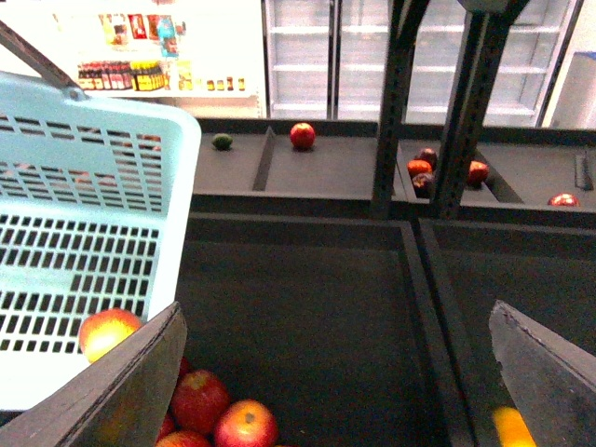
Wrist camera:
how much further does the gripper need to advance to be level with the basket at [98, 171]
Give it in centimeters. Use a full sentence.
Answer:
The approach-axis offset between the TCP and the basket at [98, 171] is 34.6 centimeters.
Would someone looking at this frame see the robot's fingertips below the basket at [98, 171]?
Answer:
Yes.
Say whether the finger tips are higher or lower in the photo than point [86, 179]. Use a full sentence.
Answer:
The finger tips are lower in the photo.
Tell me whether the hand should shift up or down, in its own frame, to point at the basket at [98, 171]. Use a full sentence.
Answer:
In the end effector's frame, pointing straight at the basket at [98, 171] requires the gripper to move down.
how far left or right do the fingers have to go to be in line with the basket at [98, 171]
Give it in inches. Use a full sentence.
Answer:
Laterally, the basket at [98, 171] lies away from the gripper tips by 10.0 inches left.
